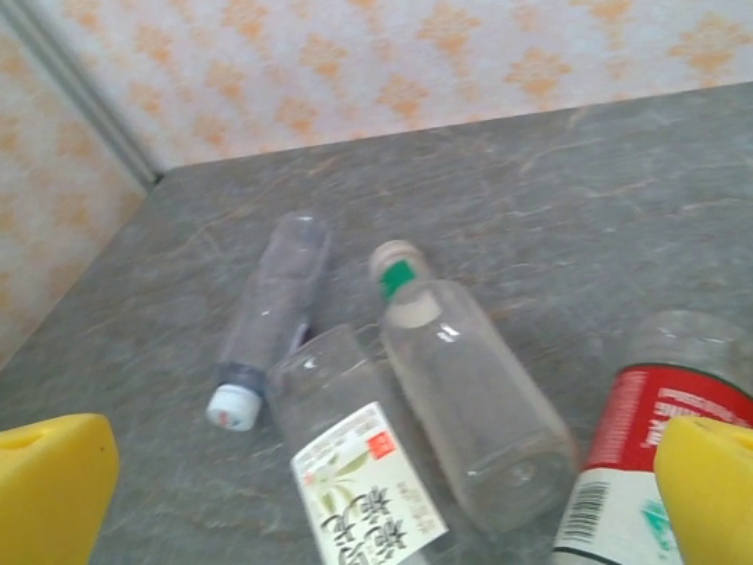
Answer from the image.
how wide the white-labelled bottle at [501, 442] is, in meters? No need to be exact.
0.06 m

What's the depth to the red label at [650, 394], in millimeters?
239 mm

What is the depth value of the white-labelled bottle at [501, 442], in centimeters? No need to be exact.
24 cm

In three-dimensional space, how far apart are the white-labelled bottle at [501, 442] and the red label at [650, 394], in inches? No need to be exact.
3 in

